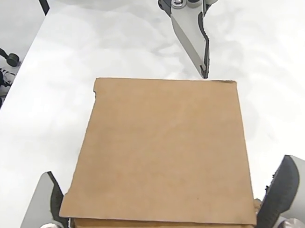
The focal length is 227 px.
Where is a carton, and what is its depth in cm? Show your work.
Position in the image: (164, 155)
Edge pixels: (76, 165), (249, 169)
Size in the image = sqrt((249 - 76)**2 + (169 - 165)**2) = 173 px
Real size ~ 7.7 cm
Depth = focal length * real size / size in the image = 227 * 7.7 / 173 = 10.1 cm
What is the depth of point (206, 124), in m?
0.111
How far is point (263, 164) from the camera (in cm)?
20.1
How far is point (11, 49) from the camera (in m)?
1.089
